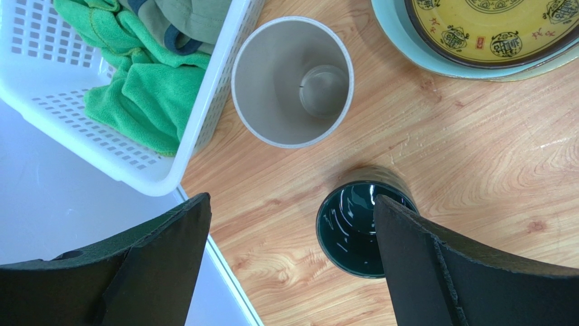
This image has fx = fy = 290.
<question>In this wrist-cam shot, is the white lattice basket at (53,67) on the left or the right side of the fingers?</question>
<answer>Left.</answer>
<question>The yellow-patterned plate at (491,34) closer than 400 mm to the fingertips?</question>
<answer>Yes.</answer>
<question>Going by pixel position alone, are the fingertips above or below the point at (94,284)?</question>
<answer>Above.</answer>
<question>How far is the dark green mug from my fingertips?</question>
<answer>184 mm.</answer>
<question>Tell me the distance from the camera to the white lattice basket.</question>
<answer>352 mm.</answer>
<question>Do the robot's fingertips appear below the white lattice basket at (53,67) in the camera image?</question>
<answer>Yes.</answer>
